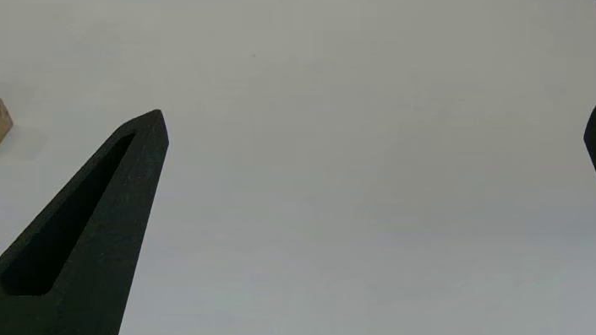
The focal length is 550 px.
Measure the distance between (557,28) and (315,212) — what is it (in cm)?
37.3

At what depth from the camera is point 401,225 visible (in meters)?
0.383

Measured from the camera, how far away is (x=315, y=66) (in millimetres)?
521

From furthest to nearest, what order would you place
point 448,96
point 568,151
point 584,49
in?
point 584,49
point 448,96
point 568,151

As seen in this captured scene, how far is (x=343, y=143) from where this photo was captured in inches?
17.53

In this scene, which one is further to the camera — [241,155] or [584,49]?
[584,49]

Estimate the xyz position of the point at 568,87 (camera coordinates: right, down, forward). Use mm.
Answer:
(256, -76, 499)

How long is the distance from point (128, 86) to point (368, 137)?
22.4cm

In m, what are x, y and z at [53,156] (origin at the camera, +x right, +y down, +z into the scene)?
(-0.191, -0.009, 0.438)

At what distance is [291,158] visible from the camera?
1.420ft

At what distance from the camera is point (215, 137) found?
450 millimetres

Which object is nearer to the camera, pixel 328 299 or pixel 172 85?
pixel 328 299

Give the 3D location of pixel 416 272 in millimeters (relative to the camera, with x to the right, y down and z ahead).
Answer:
(78, 68, 355)

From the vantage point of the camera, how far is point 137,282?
1.163ft

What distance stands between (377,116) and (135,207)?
0.378m

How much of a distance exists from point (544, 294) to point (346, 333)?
0.130 meters

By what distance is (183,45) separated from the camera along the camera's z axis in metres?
0.548

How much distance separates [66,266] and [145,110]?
0.410 metres

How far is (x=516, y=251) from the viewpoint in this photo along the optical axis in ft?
1.201

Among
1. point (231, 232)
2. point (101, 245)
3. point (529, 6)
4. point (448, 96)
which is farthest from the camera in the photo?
point (529, 6)

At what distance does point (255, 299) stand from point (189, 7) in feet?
1.240

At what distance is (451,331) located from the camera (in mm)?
325

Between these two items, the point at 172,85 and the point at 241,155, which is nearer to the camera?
the point at 241,155
